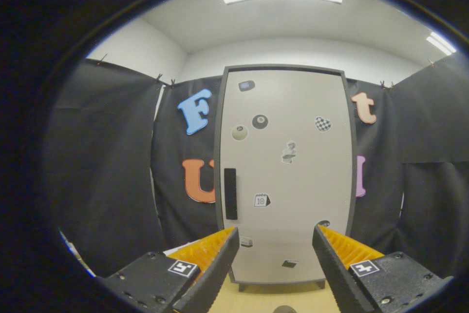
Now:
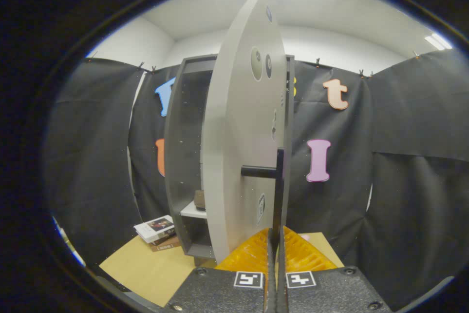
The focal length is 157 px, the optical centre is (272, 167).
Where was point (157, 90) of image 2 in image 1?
[179, 105]
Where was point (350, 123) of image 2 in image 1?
[380, 136]
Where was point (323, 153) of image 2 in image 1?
[359, 169]
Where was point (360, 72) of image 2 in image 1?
[381, 84]
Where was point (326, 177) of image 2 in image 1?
[363, 192]
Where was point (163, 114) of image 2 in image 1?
[190, 132]
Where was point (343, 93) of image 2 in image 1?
[370, 106]
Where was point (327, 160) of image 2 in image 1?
[363, 176]
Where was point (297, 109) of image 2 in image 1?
hidden
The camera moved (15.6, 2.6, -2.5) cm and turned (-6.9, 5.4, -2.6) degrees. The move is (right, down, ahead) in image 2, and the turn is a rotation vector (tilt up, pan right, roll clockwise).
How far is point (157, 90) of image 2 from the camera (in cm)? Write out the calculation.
Same point in image 1: (179, 105)
Lens distortion: too large to triangulate
Depth: about 82.8 cm
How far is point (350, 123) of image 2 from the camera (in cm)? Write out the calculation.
Same point in image 1: (380, 136)
Lens distortion: too large to triangulate
Depth: about 99.7 cm
